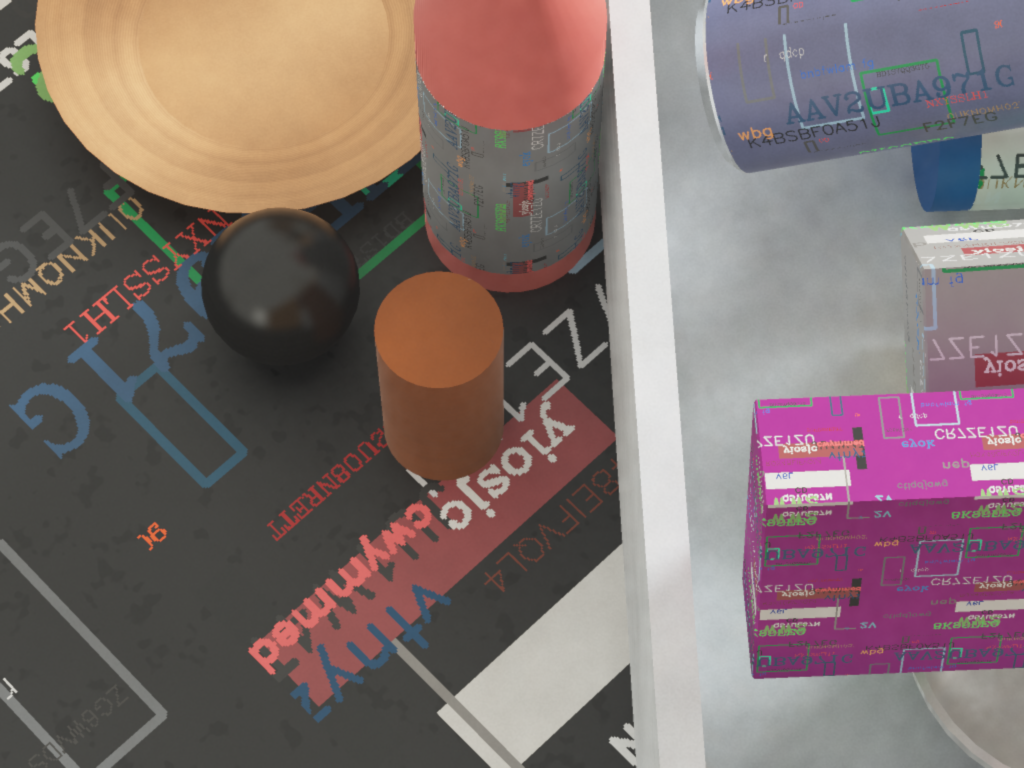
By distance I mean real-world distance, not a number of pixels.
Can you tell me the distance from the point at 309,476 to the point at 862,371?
0.669 ft

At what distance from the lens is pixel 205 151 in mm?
1076

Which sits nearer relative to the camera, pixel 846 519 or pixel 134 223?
pixel 846 519

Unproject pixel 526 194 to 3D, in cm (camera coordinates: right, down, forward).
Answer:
(0.5, -6.5, 99.1)

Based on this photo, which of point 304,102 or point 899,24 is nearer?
point 899,24

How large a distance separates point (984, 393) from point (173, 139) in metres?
0.363

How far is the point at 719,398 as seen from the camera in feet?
3.410

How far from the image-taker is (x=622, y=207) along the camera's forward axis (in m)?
0.940

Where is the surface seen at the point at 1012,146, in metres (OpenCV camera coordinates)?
(0.177, -0.084, 1.018)

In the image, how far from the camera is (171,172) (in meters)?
1.062

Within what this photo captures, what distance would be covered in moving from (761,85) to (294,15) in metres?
0.217

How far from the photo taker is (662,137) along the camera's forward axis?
1.083 metres

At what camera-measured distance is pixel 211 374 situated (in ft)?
3.433

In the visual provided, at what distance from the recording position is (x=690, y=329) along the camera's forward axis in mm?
1051

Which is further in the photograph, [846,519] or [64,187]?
[64,187]

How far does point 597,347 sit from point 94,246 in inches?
7.52

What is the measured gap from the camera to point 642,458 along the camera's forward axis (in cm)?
90.3
